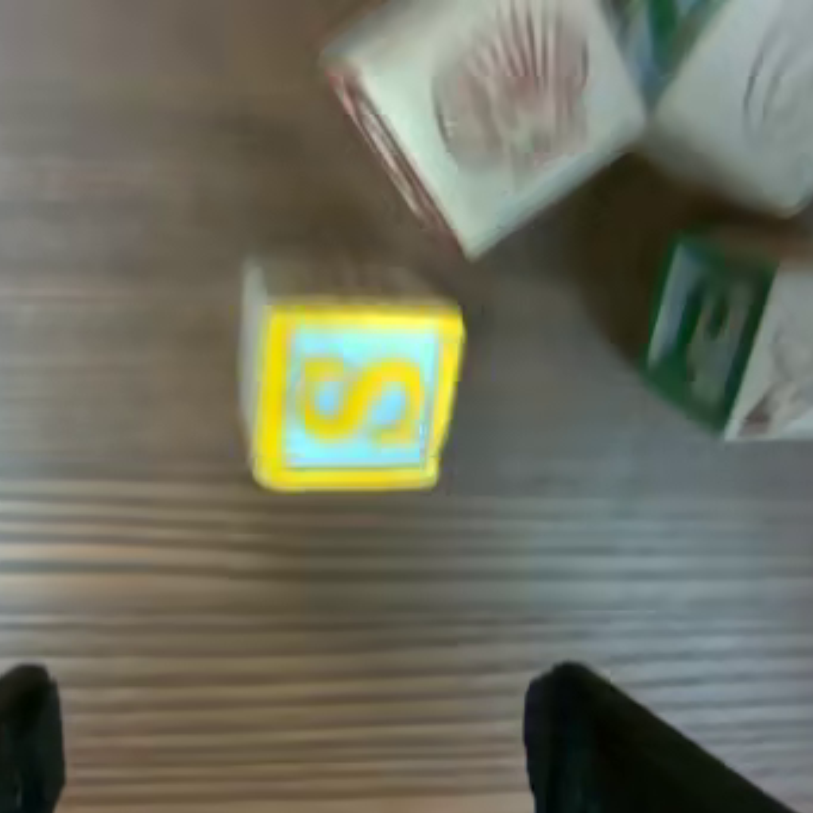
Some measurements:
- gap between jaw tips and the yellow-faced cube at pixel (x=349, y=330)?
a. 2.1 inches b. 3.9 inches
- a
- Fingertips to the airplane cube at pixel (x=773, y=75), what's the distance?
a. 4.1 inches b. 2.6 inches
- a
- From the end effector's own viewpoint, up or down to point at the small wooden cube at pixel (x=790, y=323)?
a. down b. up
- b
- How far must the jaws travel forward to reach the level of the small wooden cube at pixel (x=790, y=323)?
a. 1.1 inches b. 1.9 inches
- b
- Give me the side offset to the small wooden cube at pixel (x=790, y=323), measured from the fingertips.
a. left: 3.0 inches b. right: 3.0 inches
- b
